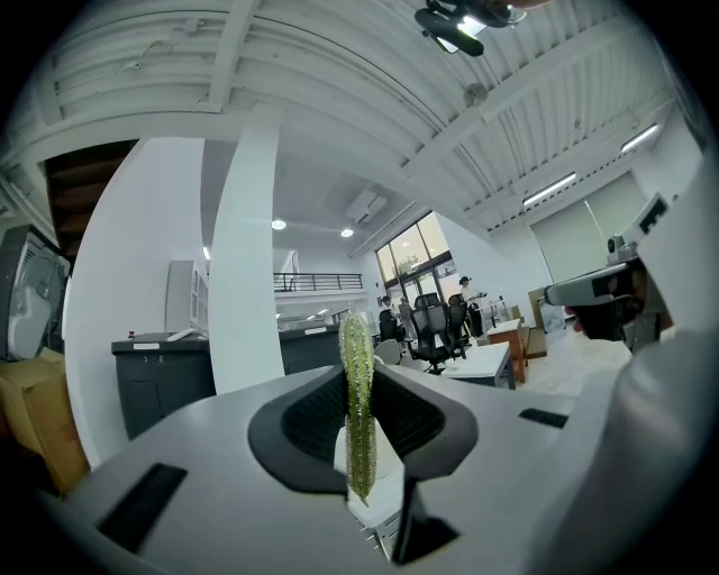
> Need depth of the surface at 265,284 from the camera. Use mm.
528 mm or so.
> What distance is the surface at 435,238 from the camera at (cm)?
542 cm from the camera.
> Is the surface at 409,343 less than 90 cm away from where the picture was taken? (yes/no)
No
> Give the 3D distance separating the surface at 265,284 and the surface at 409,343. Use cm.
The distance is about 214 cm.
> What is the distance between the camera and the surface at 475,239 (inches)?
The depth is 170 in.
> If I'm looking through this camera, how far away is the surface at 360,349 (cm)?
9 cm.
